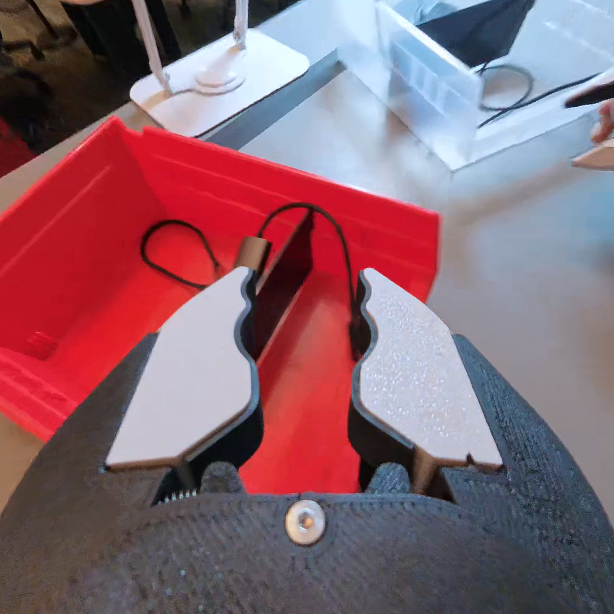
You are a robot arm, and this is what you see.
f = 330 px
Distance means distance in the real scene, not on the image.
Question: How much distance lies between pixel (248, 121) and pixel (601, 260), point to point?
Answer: Going straight from pixel (248, 121) to pixel (601, 260) covers 414 millimeters.

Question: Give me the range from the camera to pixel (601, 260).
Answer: From the lens, pixel (601, 260) is about 298 millimeters away.

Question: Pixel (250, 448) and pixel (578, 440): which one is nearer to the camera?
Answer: Checking pixel (250, 448) against pixel (578, 440), the one with less depth is pixel (250, 448).

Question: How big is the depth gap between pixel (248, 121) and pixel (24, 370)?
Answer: Behind pixel (24, 370), at a greater camera distance, sits pixel (248, 121), by 183 millimeters.

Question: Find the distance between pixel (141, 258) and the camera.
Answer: From the lens, pixel (141, 258) is about 331 millimeters away.

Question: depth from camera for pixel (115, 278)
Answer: Pixel (115, 278) lies at roughly 328 millimeters from the camera.

